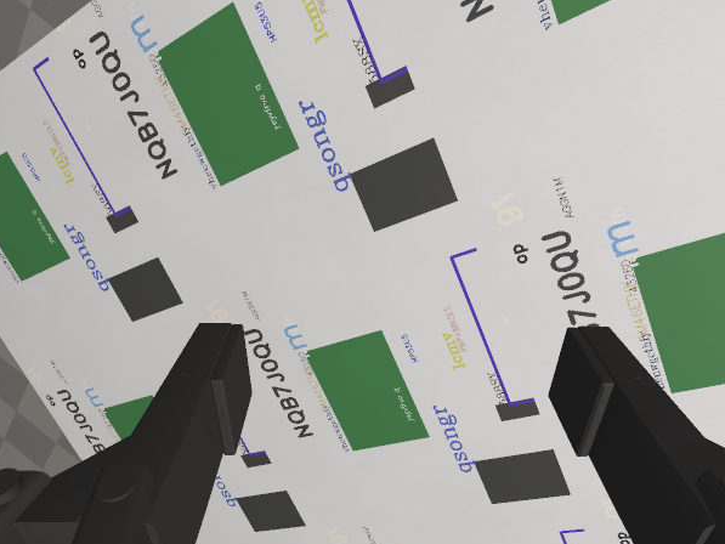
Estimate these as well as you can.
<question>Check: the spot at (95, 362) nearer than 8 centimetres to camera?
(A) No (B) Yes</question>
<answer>(A)</answer>
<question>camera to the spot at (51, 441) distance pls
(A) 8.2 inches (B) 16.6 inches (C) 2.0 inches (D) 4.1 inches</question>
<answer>(A)</answer>
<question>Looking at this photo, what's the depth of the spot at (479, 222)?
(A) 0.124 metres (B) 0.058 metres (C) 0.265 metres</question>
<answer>(A)</answer>
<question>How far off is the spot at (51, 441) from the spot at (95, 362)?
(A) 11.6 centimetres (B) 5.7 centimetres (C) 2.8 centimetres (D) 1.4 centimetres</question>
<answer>(B)</answer>
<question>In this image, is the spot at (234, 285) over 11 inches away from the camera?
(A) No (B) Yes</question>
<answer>(A)</answer>
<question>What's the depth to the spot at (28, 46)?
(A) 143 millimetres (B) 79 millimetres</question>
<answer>(A)</answer>
